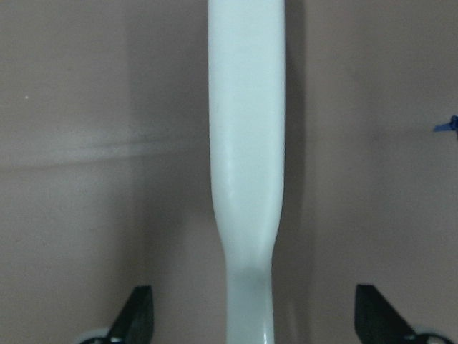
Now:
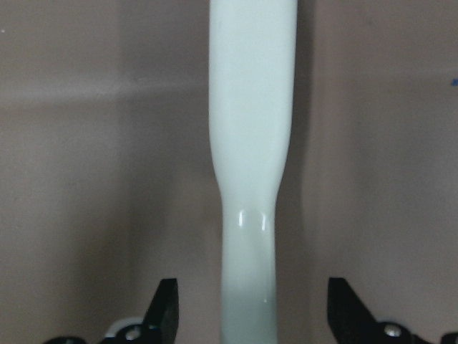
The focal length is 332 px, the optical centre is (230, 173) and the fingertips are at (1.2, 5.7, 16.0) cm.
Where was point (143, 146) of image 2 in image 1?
[154, 194]
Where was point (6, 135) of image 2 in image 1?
[33, 189]
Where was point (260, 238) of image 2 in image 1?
[258, 289]
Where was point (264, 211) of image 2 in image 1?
[262, 264]
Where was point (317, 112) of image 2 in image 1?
[310, 159]
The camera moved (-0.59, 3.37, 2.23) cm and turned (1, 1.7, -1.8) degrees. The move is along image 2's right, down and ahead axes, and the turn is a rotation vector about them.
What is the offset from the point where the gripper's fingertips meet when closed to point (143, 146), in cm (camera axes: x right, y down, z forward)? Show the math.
In image 1: (154, 194)
Lens distortion: small
With the camera's turn undone = (154, 194) rotated by (-1, -1.7, 1.8) degrees = (143, 197)
Parallax in y = 197 − 146 = 51 px
Pixels from centre = 197 − 173 = 24 px
Depth = (focal length × move down − pixels from centre × move ahead) / parallax = (332 × 3.37 − 24 × 2.23) / 51 = (1118.84 − 53.52) / 51 = 1065.32 / 51 = 20.9 cm
Right of the camera = (x − centre x) × depth / focal length = (143 − 230) × 20.9 / 332 = -5.5 cm
Down from the camera = (y − centre y) × depth / focal length = (146 − 173) × 20.9 / 332 = -1.7 cm
From the fingertips = (right, down, depth) − fingertips = (-5.5, -1.7, 20.9) − (1.2, 5.7, 16.0) = (-6.7, -7.4, 4.9) cm
Between the fingers? no
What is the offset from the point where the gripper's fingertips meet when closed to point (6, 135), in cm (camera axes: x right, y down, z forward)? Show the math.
In image 1: (33, 189)
Lens distortion: small
With the camera's turn undone = (33, 189) rotated by (-1, -1.7, 1.8) degrees = (19, 189)
Parallax in y = 189 − 135 = 54 px
Pixels from centre = 189 − 173 = 16 px
Depth = (focal length × move down − pixels from centre × move ahead) / parallax = (332 × 3.37 − 16 × 2.23) / 54 = (1118.84 − 35.68) / 54 = 1083.16 / 54 = 20.1 cm
Right of the camera = (x − centre x) × depth / focal length = (6 − 230) × 20.1 / 332 = -13.6 cm
Down from the camera = (y − centre y) × depth / focal length = (135 − 173) × 20.1 / 332 = -2.3 cm
From the fingertips = (right, down, depth) − fingertips = (-13.6, -2.3, 20.1) − (1.2, 5.7, 16.0) = (-14.8, -8.0, 4.1) cm
Between the fingers? no
